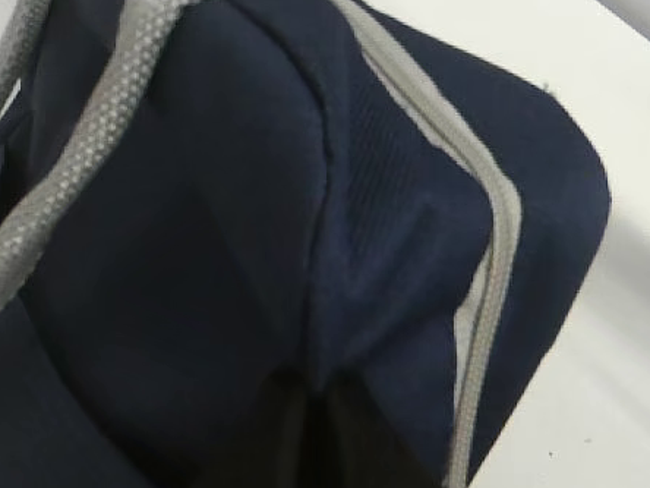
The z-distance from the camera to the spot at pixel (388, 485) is 8.2 cm.
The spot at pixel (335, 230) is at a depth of 11.1 cm.
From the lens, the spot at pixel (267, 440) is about 9.1 cm away.
